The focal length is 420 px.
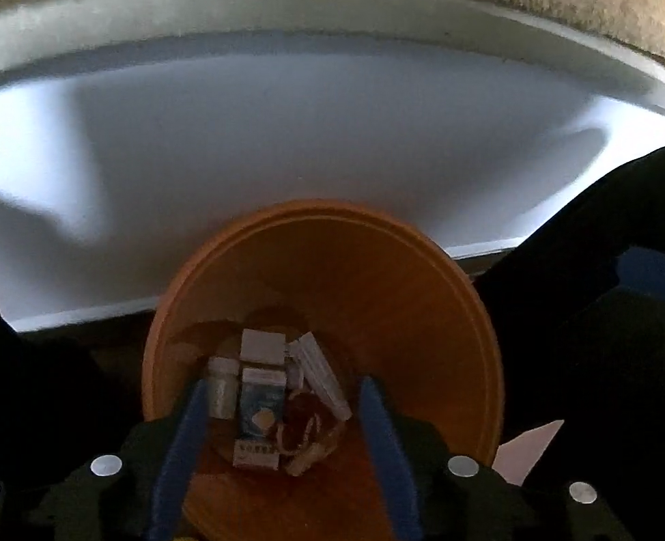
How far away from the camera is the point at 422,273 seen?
309mm

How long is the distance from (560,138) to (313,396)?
0.371 meters

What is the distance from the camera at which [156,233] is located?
247 millimetres

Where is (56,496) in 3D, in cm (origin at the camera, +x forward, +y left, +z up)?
(5.9, 5.2, -4.4)

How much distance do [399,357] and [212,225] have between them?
8.83 inches

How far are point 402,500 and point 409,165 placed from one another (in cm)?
20.6

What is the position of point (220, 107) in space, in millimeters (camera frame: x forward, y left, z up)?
(155, 44, 66)

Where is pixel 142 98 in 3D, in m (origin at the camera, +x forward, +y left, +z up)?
(0.134, 0.068, 0.065)

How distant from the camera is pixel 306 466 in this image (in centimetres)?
42.8

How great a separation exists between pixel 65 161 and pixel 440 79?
16.7 cm

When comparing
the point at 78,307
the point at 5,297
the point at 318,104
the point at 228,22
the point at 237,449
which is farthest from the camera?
the point at 237,449

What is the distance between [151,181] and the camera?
19.0 cm

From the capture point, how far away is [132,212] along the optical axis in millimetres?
211

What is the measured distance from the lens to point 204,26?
0.086m

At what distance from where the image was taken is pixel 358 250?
325mm

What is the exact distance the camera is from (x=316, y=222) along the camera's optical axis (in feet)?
0.920

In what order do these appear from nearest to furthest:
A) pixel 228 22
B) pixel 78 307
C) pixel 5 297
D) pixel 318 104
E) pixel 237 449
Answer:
1. pixel 228 22
2. pixel 318 104
3. pixel 5 297
4. pixel 78 307
5. pixel 237 449

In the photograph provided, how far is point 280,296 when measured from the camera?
0.441 m

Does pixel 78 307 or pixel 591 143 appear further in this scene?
pixel 78 307

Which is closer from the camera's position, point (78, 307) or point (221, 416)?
point (78, 307)

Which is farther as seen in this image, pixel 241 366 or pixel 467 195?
pixel 241 366

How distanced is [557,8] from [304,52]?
0.296 ft

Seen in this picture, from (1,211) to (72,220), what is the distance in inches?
1.68
